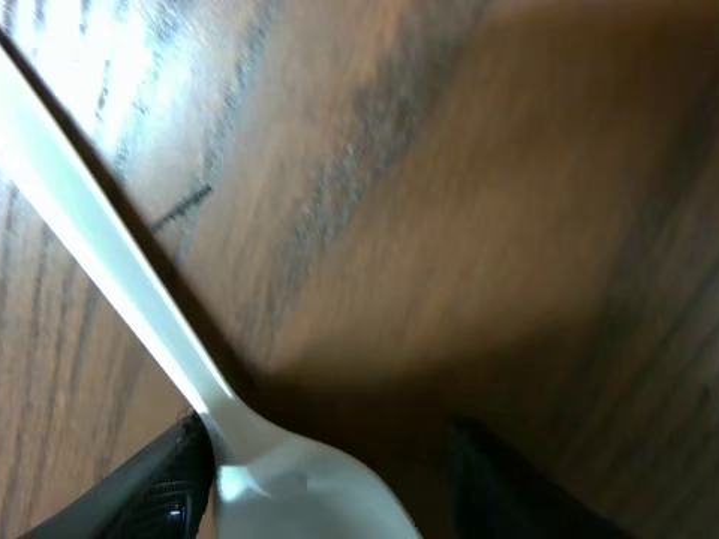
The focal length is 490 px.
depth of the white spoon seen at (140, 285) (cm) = 8.3
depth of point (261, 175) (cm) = 7.9
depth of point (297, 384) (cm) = 9.2
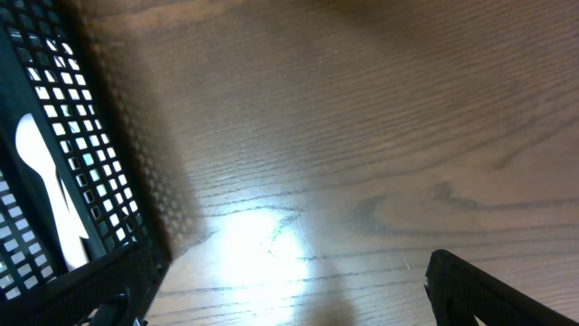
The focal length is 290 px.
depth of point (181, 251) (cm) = 28.5
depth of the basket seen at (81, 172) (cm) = 19.6
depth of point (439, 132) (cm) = 25.0
